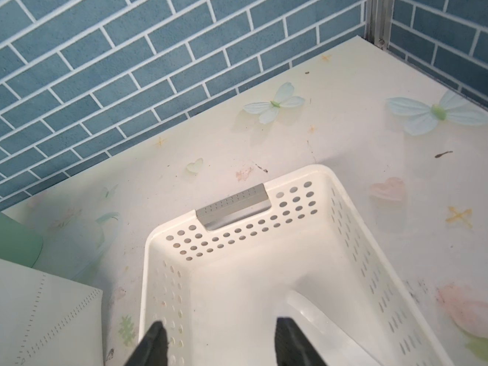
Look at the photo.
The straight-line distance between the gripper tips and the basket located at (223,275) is 22.7 cm.
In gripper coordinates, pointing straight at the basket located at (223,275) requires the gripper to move down.
